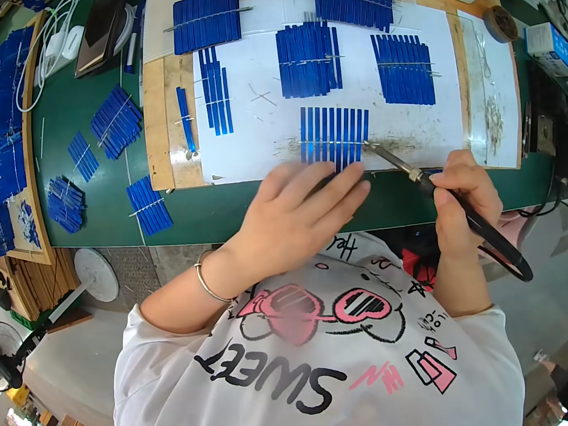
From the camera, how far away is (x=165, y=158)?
25.0 cm

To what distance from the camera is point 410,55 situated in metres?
0.205

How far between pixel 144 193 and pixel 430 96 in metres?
0.357

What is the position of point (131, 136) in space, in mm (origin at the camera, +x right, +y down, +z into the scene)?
(-192, -93, 263)

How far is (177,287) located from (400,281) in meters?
0.285

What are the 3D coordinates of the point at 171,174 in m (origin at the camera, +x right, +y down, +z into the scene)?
(-0.124, -0.041, 0.254)

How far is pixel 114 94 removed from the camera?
0.246 metres

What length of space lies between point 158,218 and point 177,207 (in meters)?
0.032

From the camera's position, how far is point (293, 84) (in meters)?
0.220

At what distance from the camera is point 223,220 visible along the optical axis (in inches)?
11.36

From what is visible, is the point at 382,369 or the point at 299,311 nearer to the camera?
the point at 382,369

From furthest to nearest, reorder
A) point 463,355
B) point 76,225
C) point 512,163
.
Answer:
point 76,225, point 512,163, point 463,355

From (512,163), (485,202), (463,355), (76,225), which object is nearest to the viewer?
(485,202)

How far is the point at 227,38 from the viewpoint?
0.652 ft

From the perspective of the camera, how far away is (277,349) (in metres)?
0.197

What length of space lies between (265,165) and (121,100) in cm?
21.1

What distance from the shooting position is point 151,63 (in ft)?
0.709

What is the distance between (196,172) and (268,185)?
0.089 meters

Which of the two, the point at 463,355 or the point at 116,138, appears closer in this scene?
the point at 463,355

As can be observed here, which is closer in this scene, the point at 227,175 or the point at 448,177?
the point at 448,177

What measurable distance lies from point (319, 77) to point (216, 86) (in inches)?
4.02

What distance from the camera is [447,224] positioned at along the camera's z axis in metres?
0.170

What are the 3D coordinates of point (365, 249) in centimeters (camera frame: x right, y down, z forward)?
(13.2, 6.0, 39.0)
